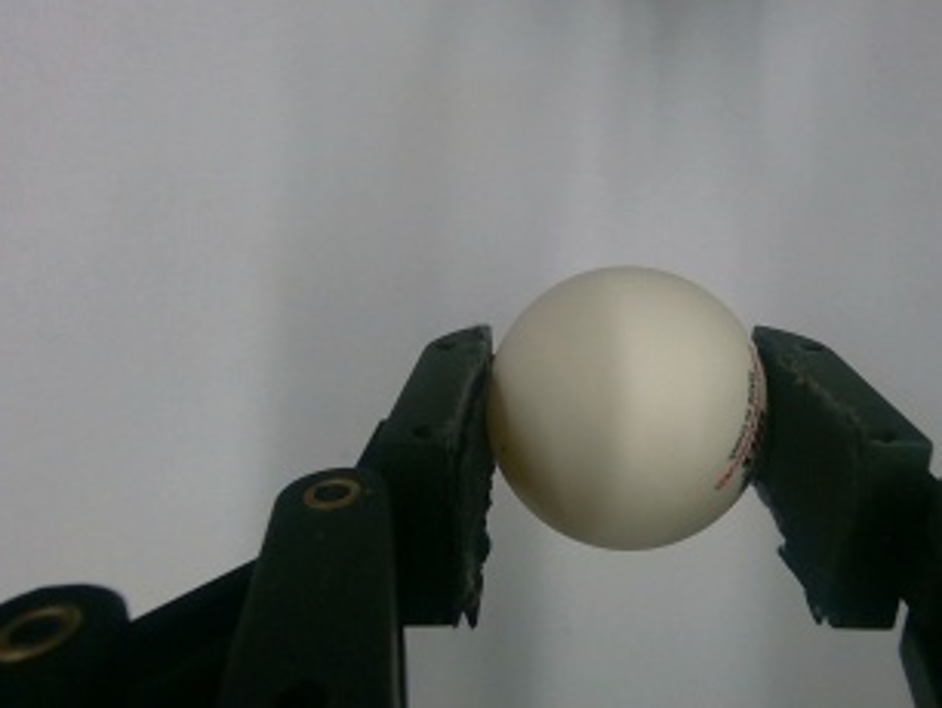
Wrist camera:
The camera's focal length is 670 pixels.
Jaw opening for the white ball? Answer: 3.2 centimeters
